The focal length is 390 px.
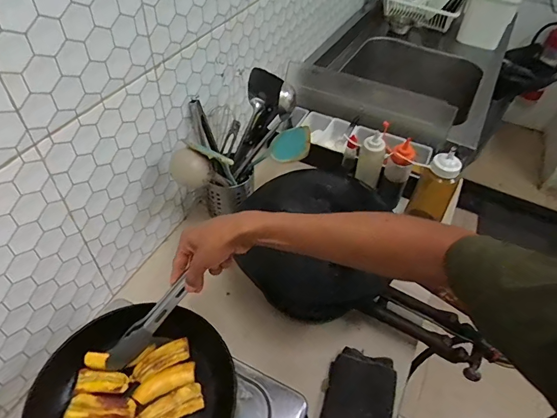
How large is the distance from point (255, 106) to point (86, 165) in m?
0.423

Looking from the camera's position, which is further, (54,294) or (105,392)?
(54,294)

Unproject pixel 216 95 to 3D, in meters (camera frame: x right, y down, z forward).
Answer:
(-0.142, -0.261, 0.911)

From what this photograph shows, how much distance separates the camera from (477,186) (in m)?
2.318

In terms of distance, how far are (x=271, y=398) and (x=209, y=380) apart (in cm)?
10.6

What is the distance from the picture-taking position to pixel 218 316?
0.801 meters

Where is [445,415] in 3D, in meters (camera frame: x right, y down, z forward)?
(0.590, 0.730, 1.382)

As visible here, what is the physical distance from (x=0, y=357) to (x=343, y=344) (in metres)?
0.590

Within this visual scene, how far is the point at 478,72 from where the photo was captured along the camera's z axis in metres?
1.594

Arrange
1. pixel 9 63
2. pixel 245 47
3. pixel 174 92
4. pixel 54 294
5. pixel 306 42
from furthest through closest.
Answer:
pixel 306 42
pixel 245 47
pixel 174 92
pixel 54 294
pixel 9 63

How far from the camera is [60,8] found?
50.6 centimetres

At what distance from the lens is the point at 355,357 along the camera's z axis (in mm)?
746

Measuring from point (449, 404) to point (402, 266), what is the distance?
1.244m

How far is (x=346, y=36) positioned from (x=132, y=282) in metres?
1.702

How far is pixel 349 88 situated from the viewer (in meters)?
1.209

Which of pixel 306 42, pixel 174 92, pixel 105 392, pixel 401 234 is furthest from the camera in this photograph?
pixel 306 42

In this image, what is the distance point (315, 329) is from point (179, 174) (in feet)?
1.352

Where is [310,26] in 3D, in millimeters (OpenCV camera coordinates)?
(106, -609, 1312)

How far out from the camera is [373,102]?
121.2 cm

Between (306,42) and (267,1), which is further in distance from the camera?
(306,42)

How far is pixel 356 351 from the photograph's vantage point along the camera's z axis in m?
0.751

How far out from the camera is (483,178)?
2348 mm

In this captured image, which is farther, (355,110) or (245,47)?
(355,110)
